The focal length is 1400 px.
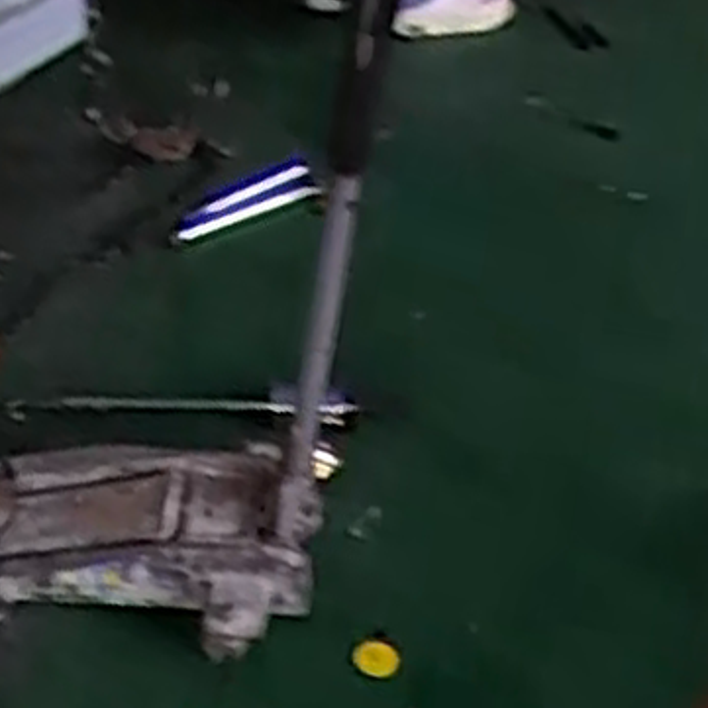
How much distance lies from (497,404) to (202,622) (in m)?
0.489

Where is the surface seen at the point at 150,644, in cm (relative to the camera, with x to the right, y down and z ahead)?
(-25.3, 36.0, 172.2)

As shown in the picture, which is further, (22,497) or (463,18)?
(463,18)

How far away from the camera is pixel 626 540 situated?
179.3 centimetres

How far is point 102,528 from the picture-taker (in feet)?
5.565

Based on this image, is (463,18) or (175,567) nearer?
(175,567)

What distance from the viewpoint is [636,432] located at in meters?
1.872

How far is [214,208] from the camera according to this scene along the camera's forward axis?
2351mm

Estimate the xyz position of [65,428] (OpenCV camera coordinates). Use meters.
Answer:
(-0.403, 0.104, 1.937)

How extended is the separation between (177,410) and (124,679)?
41.6cm

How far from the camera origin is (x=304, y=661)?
171.7 centimetres

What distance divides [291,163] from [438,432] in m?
0.703

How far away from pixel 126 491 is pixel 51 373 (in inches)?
17.80

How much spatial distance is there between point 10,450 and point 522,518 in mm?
691

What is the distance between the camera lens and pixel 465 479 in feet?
5.860

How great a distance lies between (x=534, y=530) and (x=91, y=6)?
3.770 feet

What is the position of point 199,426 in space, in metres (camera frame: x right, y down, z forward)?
(-0.216, 0.101, 1.939)

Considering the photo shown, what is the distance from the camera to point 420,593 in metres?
1.740

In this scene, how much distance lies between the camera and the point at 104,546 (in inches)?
66.77

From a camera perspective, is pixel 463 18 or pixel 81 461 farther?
pixel 463 18

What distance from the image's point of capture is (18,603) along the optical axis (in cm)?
172.8
